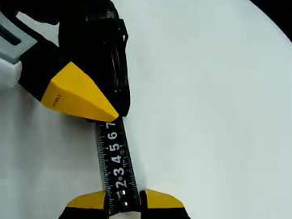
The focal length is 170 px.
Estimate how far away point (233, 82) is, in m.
0.17
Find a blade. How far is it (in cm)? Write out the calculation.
Location: (114, 163)
Opposite edges: (102, 169), (131, 164)
Span in pixels = √((131 − 102)² + (169 − 164)²) = 29 px
Actual span ≈ 2.0 cm
Depth = focal length × actual span / span in pixels = 170 × 2.0 / 29 = 11.7 cm
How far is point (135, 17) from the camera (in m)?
0.23
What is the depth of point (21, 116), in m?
0.17
